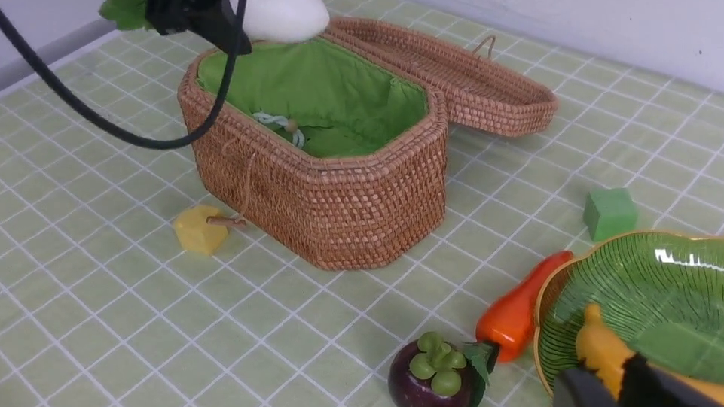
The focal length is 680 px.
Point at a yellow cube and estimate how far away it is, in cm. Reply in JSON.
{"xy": [203, 235], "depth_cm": 65.3}
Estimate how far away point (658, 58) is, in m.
0.816
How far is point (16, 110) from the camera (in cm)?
90.9
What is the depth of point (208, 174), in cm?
71.1
